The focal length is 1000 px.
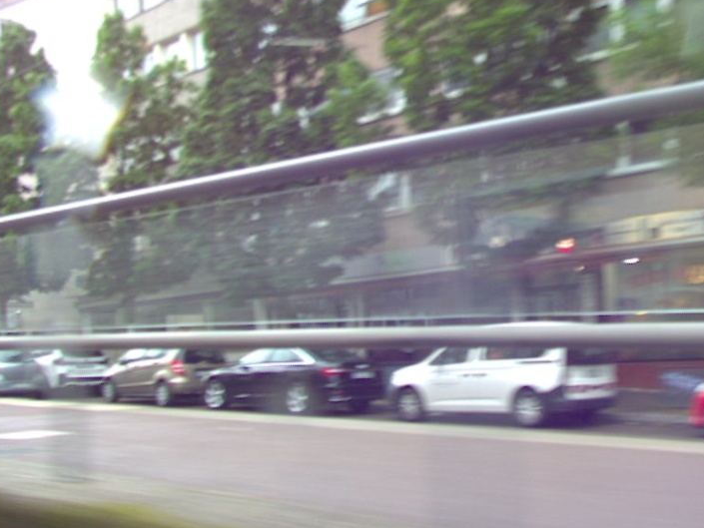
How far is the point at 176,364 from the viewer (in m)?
24.4

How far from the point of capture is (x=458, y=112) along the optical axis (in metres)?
1.96

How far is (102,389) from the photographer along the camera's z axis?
1039 inches

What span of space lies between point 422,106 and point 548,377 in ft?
47.9

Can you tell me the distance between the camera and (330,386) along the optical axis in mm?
16429

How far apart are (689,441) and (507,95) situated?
2.31 m

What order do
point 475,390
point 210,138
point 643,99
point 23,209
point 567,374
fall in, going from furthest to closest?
point 210,138, point 475,390, point 567,374, point 23,209, point 643,99

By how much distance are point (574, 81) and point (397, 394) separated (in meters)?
17.2

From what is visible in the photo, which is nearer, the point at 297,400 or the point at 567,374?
the point at 567,374

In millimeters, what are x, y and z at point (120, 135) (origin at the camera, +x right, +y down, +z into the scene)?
(-6633, -3602, 30186)

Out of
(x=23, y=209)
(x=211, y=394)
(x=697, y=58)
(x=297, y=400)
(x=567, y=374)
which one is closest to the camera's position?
(x=697, y=58)

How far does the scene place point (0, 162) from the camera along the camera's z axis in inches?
1436

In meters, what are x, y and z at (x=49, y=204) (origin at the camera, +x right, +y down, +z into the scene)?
(-0.99, -0.19, 3.45)

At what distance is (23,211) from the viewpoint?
3.57 m

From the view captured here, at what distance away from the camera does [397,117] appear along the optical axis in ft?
6.62

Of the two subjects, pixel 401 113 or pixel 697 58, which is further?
pixel 401 113

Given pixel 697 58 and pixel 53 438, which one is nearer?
pixel 697 58

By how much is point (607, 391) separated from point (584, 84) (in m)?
15.8

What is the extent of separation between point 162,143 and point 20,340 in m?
31.4

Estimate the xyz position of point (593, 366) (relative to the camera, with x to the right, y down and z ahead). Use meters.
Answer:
(4.17, 1.72, 16.70)

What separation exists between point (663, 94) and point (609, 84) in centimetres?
16

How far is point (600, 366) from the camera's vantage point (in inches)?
665

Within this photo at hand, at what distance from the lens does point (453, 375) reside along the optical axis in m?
17.7
